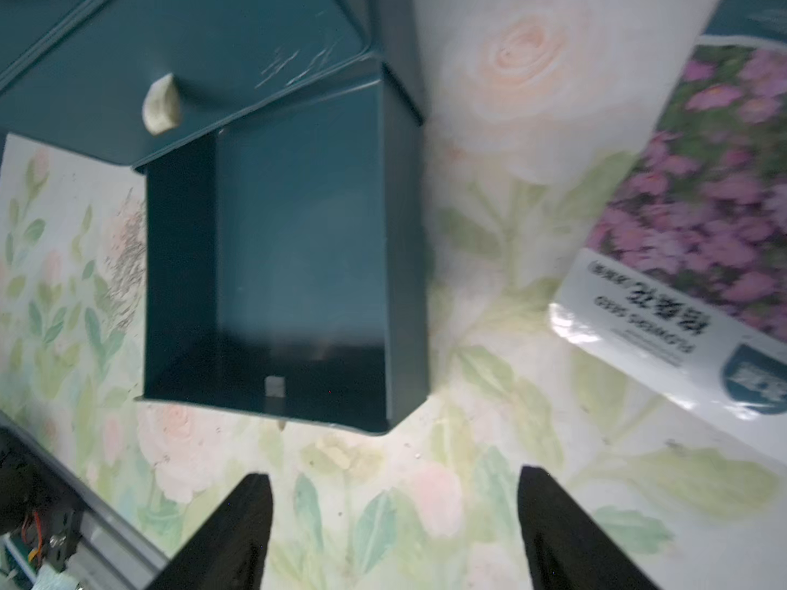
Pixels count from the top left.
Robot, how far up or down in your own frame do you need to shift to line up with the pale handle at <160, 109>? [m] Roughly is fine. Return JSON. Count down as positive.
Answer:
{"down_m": -0.08}
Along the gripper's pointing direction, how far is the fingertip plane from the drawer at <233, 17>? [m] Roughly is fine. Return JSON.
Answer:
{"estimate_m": 0.10}
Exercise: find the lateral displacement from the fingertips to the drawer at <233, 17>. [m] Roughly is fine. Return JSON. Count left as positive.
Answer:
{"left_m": 0.06}
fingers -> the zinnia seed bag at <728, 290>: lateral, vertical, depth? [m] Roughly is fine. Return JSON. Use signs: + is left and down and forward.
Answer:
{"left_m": -0.15, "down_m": -0.01, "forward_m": 0.08}
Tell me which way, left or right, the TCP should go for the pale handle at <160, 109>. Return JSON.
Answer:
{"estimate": "left"}
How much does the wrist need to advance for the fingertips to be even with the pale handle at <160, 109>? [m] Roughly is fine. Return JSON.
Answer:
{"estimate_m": 0.11}
